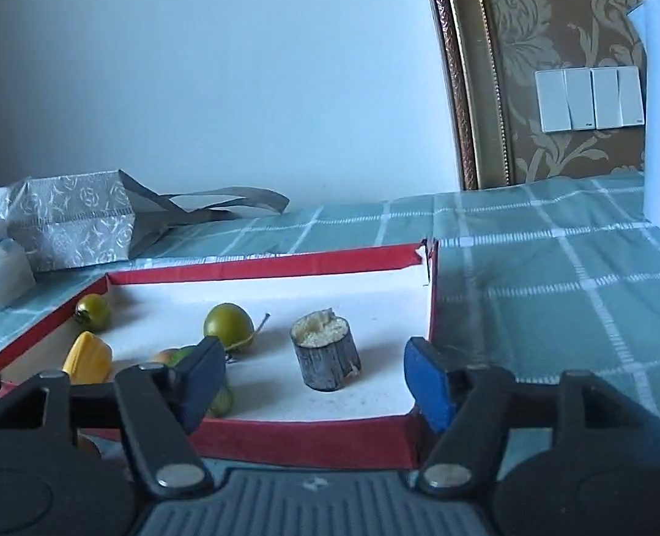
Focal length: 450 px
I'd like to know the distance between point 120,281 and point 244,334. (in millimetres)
About 193 millimetres.
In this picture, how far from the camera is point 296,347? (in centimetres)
It's about 25.6 centimetres away.
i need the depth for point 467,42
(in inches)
21.8 inches.
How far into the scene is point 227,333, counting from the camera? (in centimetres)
I'd estimate 30.0 centimetres.
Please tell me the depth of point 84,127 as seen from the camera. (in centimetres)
The camera is 82.5 centimetres from point 84,127.
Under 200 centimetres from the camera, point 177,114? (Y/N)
Y.
